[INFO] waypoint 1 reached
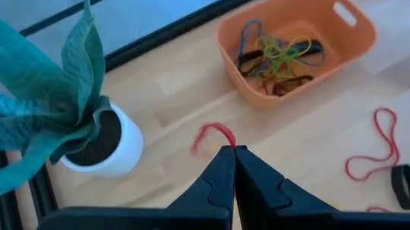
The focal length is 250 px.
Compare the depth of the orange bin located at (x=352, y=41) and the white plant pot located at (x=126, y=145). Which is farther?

the orange bin

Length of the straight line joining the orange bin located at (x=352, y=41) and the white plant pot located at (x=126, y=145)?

14.5 in

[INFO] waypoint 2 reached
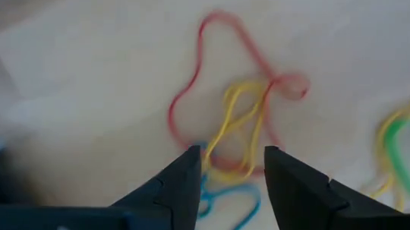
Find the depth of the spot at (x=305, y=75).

6.4 in

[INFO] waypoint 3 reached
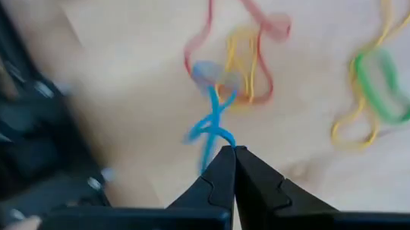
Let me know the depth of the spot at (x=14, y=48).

9.5 in

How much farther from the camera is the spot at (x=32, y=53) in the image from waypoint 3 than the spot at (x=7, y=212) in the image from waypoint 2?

8.7 in

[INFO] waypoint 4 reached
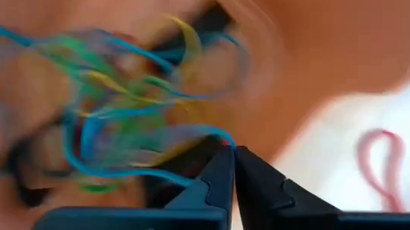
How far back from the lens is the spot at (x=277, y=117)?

6.5 in

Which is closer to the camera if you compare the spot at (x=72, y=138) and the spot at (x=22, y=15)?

the spot at (x=22, y=15)

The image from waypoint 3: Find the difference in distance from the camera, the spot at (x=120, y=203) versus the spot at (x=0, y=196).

3.3 in

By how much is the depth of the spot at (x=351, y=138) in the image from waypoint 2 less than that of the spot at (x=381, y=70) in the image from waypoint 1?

9.0 in

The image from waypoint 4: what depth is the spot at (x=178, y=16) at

5.4 in

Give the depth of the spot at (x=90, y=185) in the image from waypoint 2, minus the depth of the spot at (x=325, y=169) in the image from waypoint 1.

-6.3 in

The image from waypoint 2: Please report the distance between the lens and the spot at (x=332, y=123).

6.7 in

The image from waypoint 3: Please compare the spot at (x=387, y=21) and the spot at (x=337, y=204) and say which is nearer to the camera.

the spot at (x=387, y=21)

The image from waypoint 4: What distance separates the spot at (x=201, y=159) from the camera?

6.0 in

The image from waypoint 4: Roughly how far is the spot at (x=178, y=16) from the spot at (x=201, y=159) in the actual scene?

3.4 in

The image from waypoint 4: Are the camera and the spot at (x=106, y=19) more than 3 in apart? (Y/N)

Y

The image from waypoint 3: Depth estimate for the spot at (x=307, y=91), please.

9.0 in

